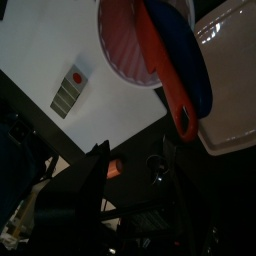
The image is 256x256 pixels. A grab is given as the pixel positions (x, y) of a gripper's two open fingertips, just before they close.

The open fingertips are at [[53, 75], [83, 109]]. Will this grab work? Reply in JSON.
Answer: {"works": true}

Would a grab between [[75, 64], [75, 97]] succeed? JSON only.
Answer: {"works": false, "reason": "finger_hits_object"}

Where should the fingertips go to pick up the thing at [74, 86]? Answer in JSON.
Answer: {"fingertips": [[58, 78], [81, 102]]}

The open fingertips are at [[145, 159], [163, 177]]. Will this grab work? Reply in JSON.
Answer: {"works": true}

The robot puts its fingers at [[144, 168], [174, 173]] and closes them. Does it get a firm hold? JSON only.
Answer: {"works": true}

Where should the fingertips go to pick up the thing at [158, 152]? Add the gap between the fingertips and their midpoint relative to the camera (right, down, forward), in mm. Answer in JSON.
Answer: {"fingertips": [[145, 171], [171, 163]], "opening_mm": 66, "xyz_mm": [66, 67, 359]}

